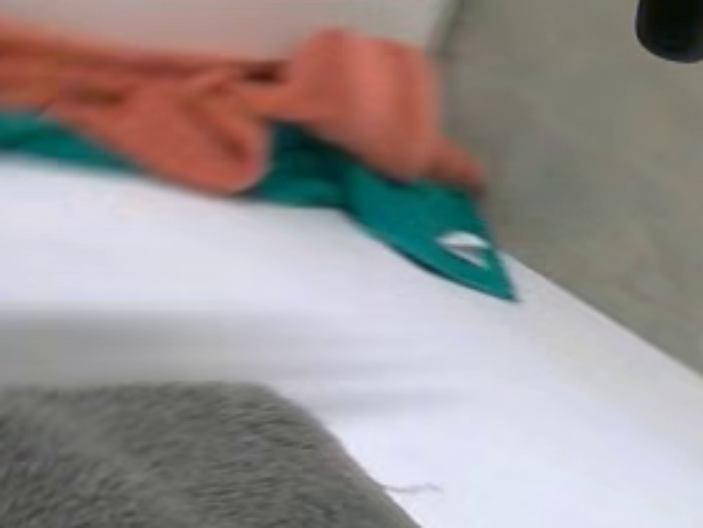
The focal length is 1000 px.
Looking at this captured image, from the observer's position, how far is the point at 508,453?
469 millimetres

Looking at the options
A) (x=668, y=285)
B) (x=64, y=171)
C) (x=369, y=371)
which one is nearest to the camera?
(x=369, y=371)

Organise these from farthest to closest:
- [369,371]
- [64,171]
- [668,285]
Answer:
[668,285], [64,171], [369,371]

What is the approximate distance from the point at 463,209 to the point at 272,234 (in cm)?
24.9

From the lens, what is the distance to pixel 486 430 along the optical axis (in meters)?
0.483

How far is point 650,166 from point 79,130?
42.8 centimetres

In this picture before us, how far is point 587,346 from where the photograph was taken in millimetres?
697

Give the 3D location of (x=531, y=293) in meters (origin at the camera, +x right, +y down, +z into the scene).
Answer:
(0.142, 0.023, 0.784)

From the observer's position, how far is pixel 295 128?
738 millimetres

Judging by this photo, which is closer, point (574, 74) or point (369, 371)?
point (369, 371)

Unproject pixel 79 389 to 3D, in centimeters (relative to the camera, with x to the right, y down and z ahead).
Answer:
(-10.1, 4.7, 37.4)

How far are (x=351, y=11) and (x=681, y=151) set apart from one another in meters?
0.300

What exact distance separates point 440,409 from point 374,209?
0.921ft

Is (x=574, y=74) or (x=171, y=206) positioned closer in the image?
(x=171, y=206)

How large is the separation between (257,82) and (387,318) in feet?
0.926

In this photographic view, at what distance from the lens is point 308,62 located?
0.741 m

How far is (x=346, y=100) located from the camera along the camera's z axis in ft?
2.361

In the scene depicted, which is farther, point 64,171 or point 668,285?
point 668,285

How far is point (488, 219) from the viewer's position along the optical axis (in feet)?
2.945

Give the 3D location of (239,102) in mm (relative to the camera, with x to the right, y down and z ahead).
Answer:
(-76, -110, 699)

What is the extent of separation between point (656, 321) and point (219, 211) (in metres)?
0.348

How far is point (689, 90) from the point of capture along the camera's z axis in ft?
2.500

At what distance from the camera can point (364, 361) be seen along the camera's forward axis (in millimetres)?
508
